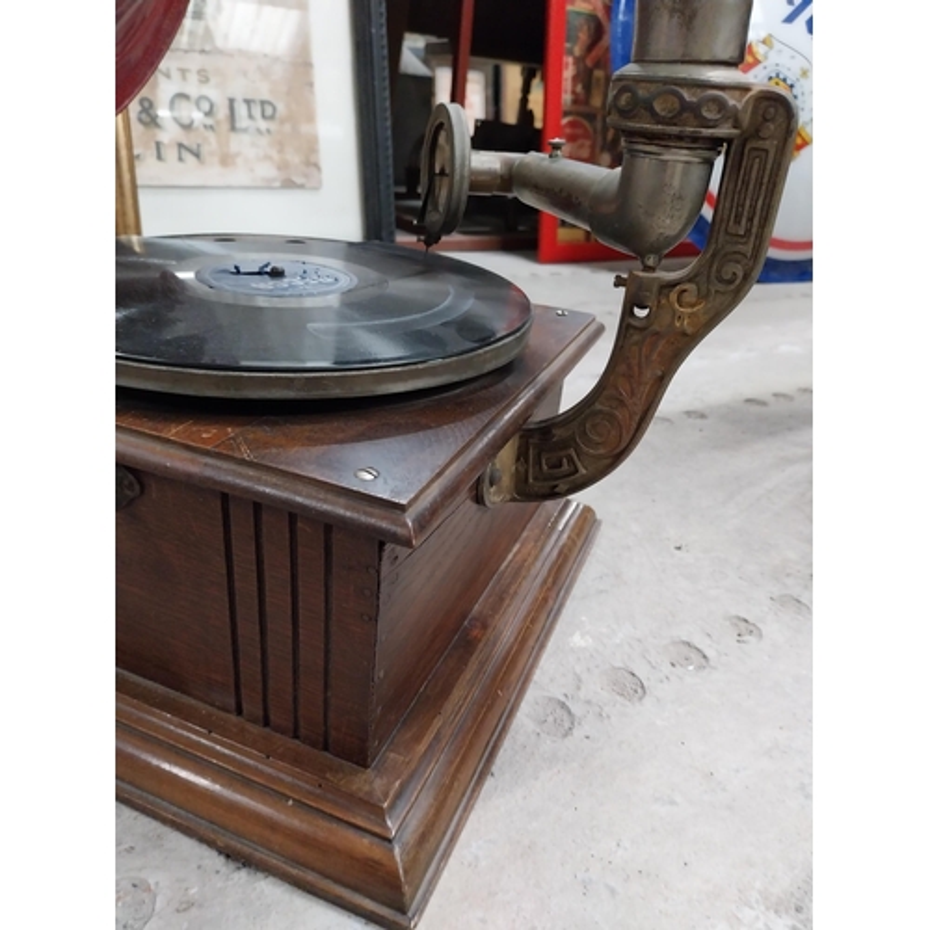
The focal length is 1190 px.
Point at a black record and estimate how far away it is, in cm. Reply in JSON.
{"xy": [305, 317], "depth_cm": 67.5}
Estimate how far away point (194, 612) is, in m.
0.65
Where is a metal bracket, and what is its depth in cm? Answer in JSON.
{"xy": [661, 320], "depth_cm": 64.6}
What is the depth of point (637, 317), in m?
0.65
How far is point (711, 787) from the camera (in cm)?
69.5
